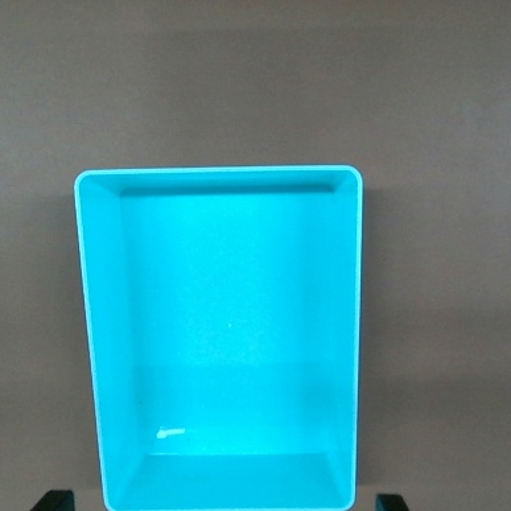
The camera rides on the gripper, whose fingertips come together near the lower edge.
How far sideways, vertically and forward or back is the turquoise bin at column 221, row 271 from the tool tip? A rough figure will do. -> Getting the fingertips onto the turquoise bin at column 221, row 271 requires moving 0.03 metres to the left, 0.07 metres up and 0.37 metres forward.
